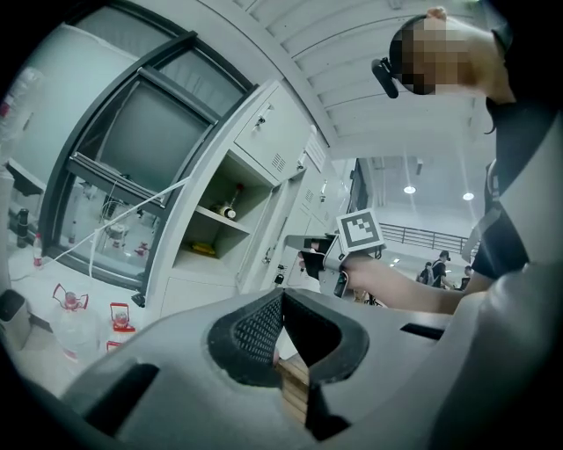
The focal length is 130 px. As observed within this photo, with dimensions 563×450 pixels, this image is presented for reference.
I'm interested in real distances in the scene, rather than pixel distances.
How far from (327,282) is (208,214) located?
0.412 meters

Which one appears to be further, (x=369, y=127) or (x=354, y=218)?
(x=369, y=127)

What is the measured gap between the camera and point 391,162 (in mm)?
3702

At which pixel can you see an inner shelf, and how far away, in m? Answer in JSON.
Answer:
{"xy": [220, 219], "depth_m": 0.461}

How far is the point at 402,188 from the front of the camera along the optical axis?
4.377m

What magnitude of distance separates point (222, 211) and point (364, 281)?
23.38 inches

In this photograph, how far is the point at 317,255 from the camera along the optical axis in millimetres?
270

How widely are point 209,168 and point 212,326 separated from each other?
1.401ft

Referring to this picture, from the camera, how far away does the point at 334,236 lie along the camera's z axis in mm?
217

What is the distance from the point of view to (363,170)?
4.520 m

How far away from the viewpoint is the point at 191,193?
0.340 m

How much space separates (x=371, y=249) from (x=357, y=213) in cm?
6.4

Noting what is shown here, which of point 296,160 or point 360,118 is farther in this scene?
point 360,118

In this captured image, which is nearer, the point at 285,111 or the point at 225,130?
the point at 225,130

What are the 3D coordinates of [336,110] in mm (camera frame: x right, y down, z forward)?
(707, -1457, 1339)

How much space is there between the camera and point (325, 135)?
63.56 inches

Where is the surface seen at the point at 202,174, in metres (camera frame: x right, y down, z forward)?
(-0.236, -0.146, 0.352)

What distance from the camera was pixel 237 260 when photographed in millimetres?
571
